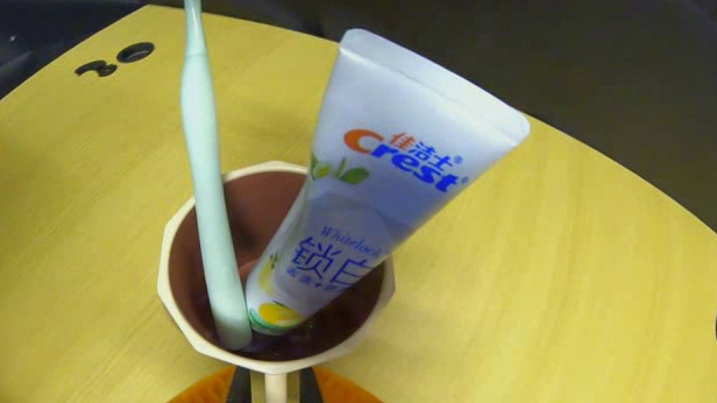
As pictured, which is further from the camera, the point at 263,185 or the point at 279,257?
the point at 263,185

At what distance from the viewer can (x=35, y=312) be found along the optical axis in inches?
7.16

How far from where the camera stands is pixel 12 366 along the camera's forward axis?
0.495ft

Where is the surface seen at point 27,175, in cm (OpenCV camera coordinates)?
(-31.2, -2.9, 25.3)

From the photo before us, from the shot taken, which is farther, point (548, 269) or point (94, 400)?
point (548, 269)

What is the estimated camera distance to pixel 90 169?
0.877 feet

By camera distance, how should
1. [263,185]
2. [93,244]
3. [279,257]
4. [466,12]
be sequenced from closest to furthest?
[279,257], [263,185], [93,244], [466,12]

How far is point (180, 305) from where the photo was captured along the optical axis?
10.4cm

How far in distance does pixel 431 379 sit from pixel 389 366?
3.0cm

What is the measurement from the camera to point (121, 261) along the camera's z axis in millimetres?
222

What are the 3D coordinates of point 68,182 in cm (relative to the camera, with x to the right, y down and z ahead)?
(-25.2, -1.9, 25.5)

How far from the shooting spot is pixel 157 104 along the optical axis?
328 millimetres

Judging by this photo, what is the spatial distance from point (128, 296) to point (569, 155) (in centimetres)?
42.9

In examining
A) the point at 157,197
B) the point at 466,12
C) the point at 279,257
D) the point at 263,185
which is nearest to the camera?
the point at 279,257

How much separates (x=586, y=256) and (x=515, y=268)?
0.265 feet

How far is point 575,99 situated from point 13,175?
0.581 m

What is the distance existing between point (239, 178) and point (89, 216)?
203mm

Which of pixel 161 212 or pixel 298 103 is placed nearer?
pixel 161 212

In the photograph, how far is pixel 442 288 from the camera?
25.2 centimetres

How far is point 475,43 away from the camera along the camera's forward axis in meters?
0.334

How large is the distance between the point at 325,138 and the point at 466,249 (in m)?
0.221

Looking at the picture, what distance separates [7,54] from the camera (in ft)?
1.464

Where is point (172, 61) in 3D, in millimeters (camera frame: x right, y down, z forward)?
(-214, -194, 378)
